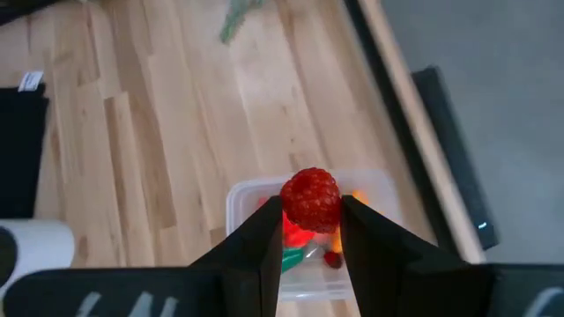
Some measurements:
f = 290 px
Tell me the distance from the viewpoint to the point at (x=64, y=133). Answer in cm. 46.5 cm
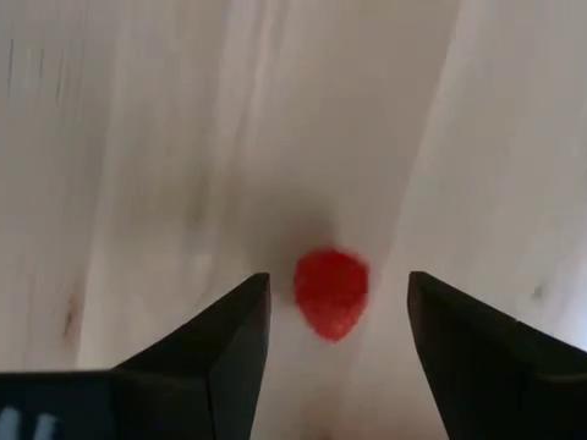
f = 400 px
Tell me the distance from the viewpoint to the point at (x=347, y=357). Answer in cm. 13.4 cm
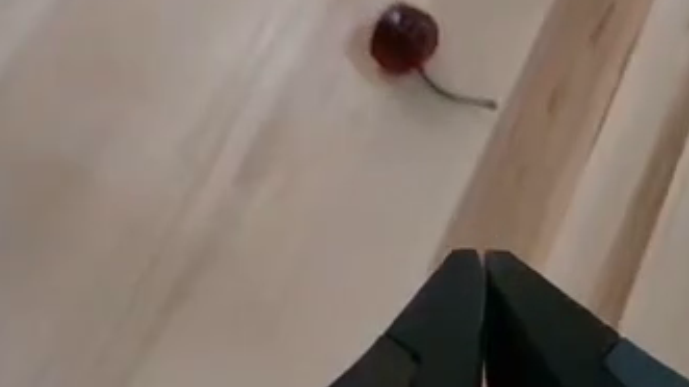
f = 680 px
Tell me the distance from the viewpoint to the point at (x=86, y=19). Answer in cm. 18.5 cm
